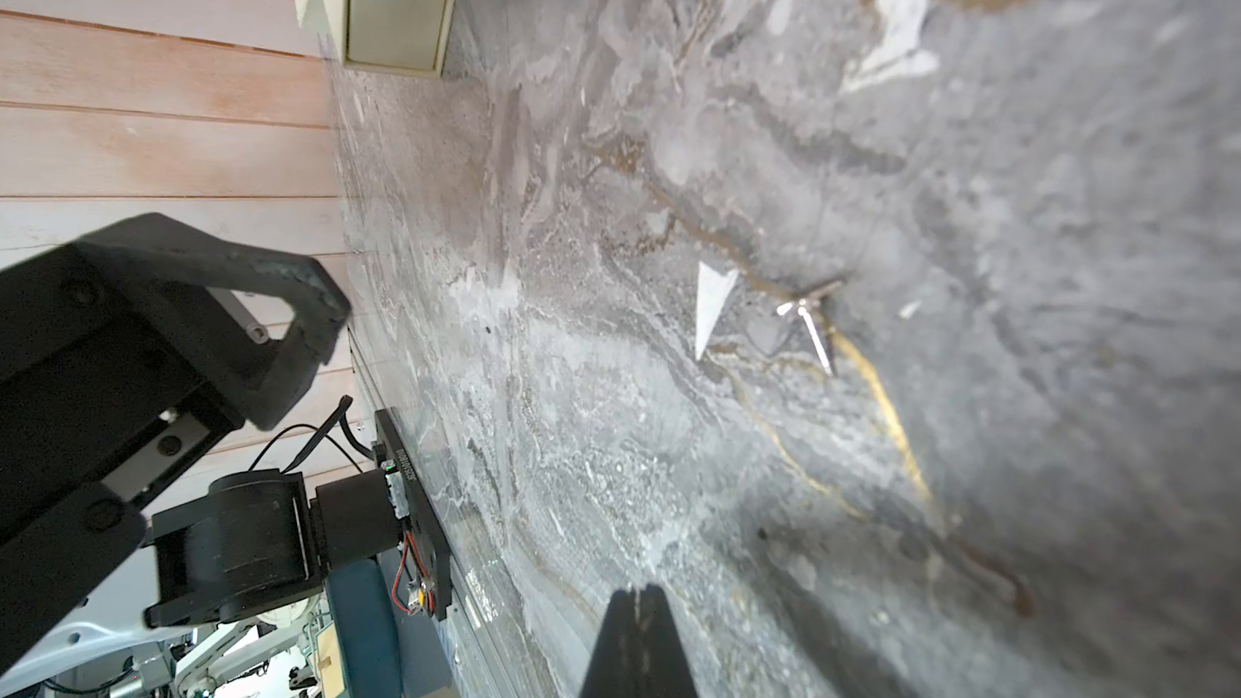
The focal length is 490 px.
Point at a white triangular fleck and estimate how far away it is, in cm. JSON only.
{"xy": [714, 286], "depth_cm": 9.6}
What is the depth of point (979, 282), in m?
0.060
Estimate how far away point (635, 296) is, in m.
0.117
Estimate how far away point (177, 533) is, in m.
0.297
